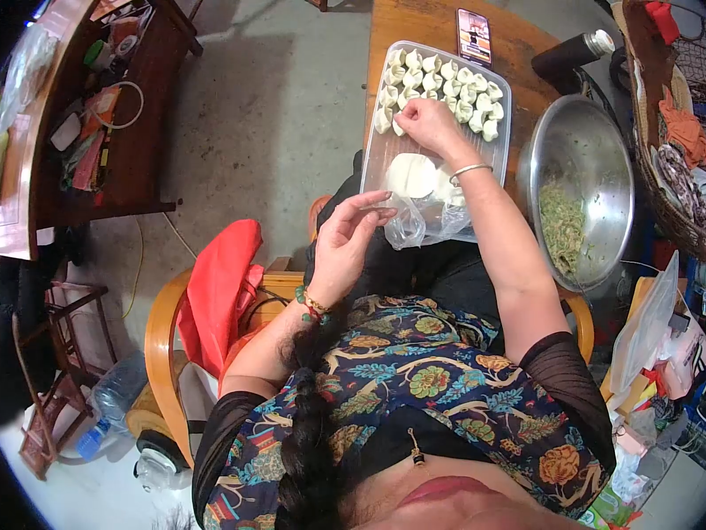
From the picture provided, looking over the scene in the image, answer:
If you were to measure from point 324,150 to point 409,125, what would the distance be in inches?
24.40

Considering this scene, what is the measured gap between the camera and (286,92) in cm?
84.2

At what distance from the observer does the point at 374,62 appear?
38.5cm

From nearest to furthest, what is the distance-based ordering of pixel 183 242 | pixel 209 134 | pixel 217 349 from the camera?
pixel 217 349 < pixel 209 134 < pixel 183 242

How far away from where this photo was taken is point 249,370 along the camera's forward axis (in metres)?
0.343

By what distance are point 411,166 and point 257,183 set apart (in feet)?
2.192

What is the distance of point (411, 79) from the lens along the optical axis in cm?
37.8

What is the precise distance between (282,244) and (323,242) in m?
0.703

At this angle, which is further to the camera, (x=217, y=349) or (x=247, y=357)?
(x=217, y=349)

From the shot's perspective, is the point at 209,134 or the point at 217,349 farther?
the point at 209,134

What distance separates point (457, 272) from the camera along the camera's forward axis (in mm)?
596

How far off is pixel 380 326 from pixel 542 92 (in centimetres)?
64.9

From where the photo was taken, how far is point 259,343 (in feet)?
1.149

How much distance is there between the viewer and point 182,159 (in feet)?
2.775

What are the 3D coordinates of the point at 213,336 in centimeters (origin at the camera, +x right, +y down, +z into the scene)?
(-29.5, 15.0, 50.5)

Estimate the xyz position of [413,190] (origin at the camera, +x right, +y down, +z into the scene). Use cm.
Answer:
(9.6, -12.0, 42.0)

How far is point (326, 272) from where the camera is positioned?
304 millimetres

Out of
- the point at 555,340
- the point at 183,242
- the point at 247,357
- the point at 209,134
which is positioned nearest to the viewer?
the point at 555,340

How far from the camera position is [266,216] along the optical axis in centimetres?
94.1

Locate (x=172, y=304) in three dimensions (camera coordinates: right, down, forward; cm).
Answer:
(-37.8, 8.2, 47.2)

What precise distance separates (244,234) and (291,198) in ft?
1.168

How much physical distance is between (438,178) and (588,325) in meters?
0.622
